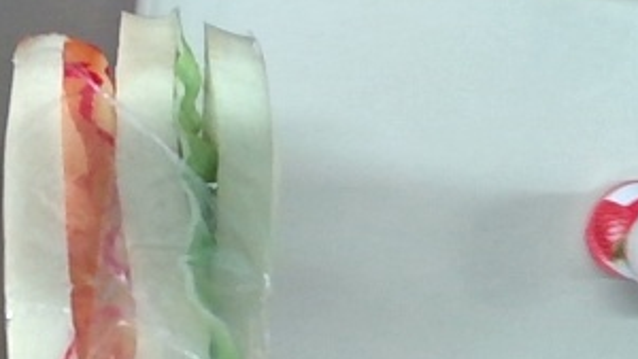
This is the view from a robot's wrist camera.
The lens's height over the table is 38.2 cm.
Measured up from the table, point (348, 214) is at 0.0 cm.
